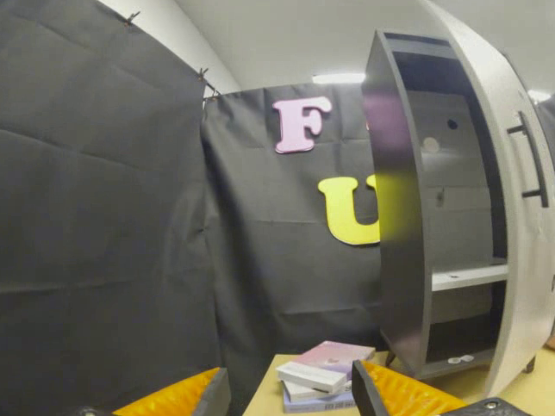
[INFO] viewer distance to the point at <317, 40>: 229 cm.
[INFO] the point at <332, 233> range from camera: 108 cm.
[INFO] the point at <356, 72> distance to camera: 285 cm.
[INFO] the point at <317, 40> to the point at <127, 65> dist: 222 cm.
